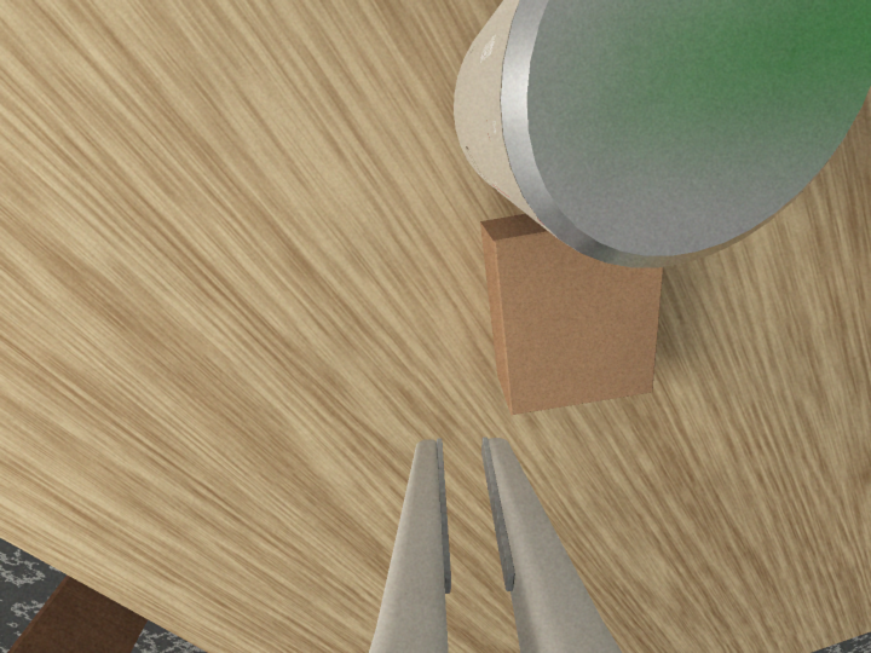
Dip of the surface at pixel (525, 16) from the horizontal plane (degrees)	45°
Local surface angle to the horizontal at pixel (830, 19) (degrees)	0°
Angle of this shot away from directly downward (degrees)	26°
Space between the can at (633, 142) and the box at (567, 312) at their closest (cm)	0.7 centimeters
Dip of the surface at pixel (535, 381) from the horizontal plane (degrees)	0°
